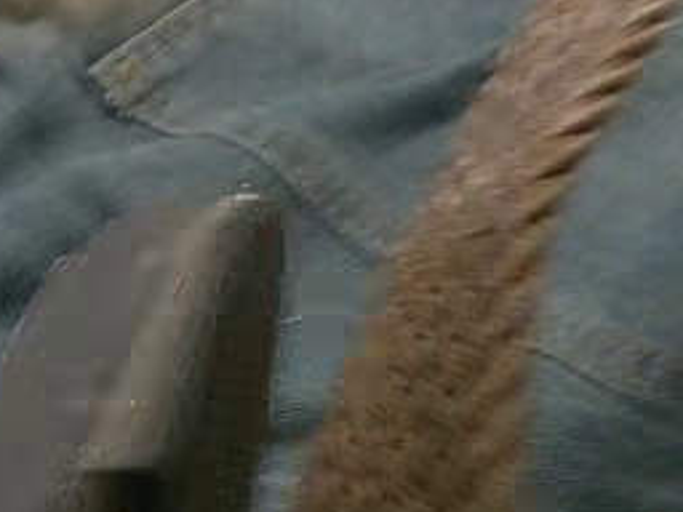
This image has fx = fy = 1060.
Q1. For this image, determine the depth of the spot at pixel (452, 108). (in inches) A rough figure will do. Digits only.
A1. 10

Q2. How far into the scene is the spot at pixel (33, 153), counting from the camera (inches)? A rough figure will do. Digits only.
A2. 11

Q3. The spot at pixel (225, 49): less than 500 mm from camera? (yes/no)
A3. Yes

